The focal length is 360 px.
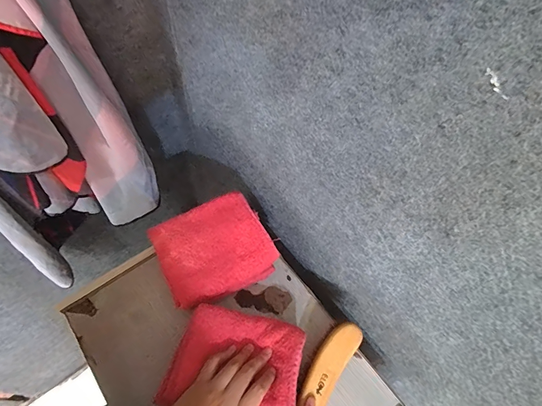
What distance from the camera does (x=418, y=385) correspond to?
1.565ft

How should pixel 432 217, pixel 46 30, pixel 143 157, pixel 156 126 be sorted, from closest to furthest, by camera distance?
pixel 432 217
pixel 46 30
pixel 143 157
pixel 156 126

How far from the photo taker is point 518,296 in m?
0.263

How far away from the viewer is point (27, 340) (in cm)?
90.1

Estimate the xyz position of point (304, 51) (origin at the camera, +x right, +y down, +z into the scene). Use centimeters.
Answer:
(2.9, -13.1, 30.8)

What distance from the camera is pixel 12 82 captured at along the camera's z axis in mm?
328

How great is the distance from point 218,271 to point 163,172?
1.376 feet

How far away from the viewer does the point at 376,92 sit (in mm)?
268

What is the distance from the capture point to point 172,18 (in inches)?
19.41

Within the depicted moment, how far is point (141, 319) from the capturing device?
0.496m

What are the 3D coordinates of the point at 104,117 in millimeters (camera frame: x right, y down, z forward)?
(-205, -105, 438)

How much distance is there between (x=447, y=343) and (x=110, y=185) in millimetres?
519

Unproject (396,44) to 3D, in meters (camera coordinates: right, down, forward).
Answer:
(0.082, -0.104, 0.233)

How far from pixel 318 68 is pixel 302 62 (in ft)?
0.072

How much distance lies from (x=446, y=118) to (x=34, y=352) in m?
1.146

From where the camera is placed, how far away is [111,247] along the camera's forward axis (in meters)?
0.851

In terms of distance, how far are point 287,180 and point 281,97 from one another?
12.2 cm

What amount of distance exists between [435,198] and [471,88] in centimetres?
9.4

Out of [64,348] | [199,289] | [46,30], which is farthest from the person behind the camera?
[64,348]

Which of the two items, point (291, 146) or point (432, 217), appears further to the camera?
point (291, 146)

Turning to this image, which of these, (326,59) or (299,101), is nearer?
(326,59)

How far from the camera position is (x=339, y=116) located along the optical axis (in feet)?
1.033

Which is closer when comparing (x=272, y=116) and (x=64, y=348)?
(x=272, y=116)
